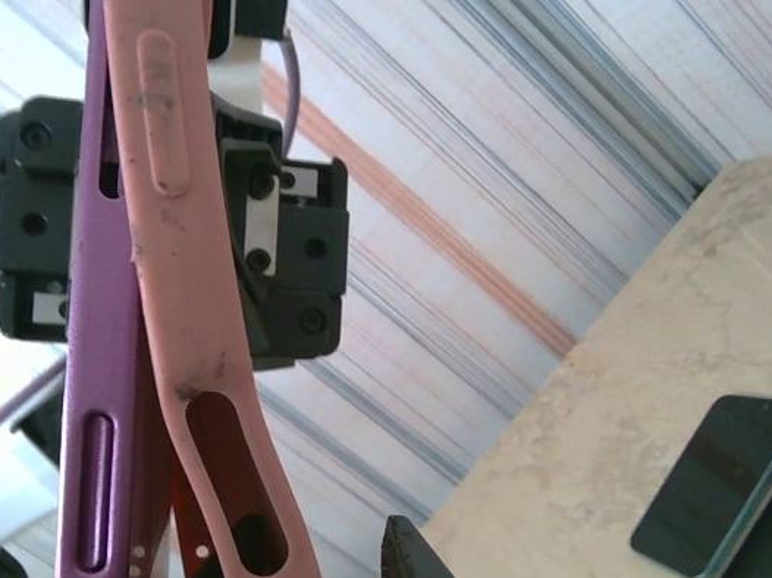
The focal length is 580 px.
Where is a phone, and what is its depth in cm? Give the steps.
Location: (737, 458)
Opposite edges: (681, 456), (762, 506)
Size in the image = sqrt((762 - 681)^2 + (506 - 456)^2) = 95 px
Real size: about 7.1 cm
Distance from the camera = focal length * real size / size in the image = 580 * 7.1 / 95 = 43.3 cm
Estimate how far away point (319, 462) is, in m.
0.763
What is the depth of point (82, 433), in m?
0.078
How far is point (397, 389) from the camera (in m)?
0.756
